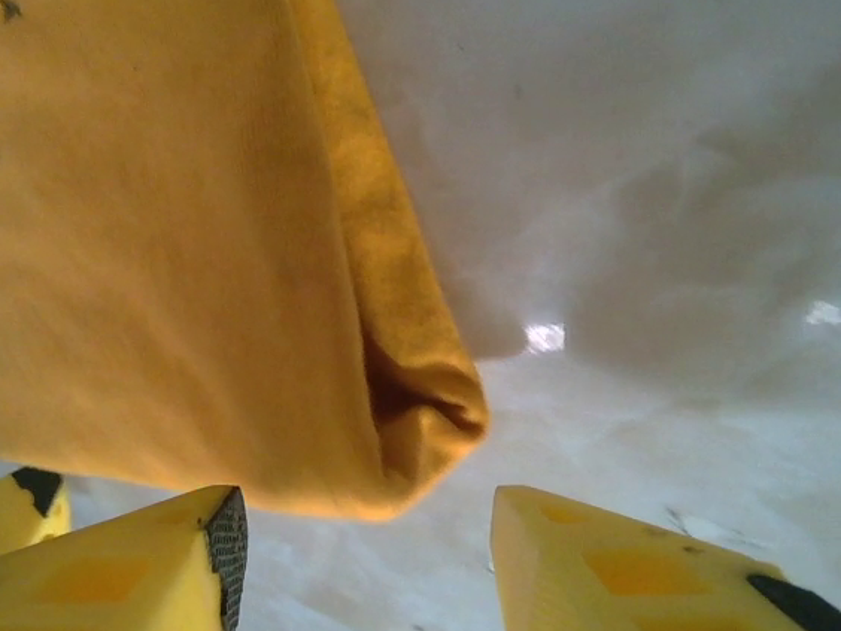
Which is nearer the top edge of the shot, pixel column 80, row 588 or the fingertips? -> the fingertips
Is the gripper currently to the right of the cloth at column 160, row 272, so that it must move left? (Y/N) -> Y
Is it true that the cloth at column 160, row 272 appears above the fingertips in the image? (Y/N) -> Y
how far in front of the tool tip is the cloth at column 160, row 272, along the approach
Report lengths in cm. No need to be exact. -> 4
